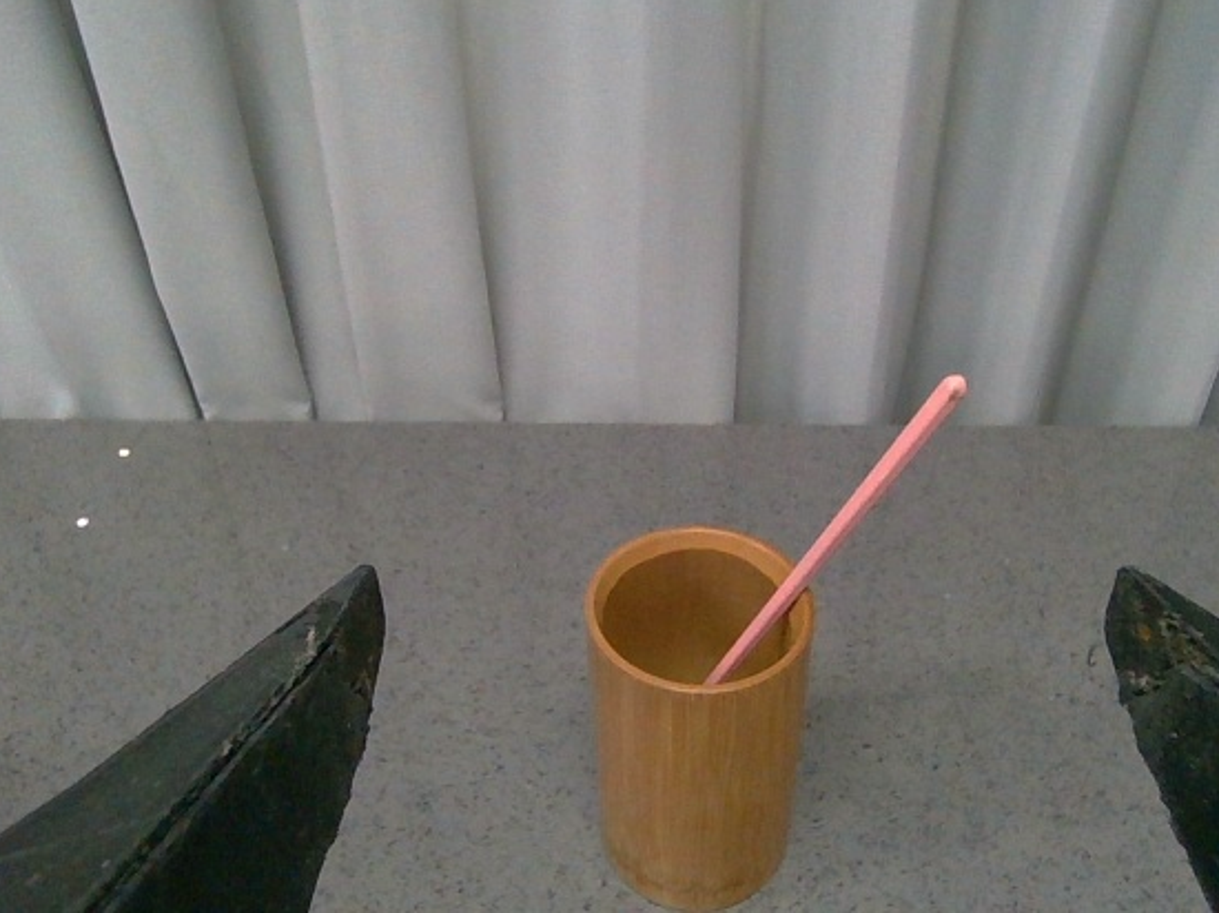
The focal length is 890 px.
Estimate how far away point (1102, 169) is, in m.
0.589
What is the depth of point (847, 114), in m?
0.553
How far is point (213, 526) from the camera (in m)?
0.544
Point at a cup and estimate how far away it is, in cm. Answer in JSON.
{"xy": [694, 758], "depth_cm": 29.2}
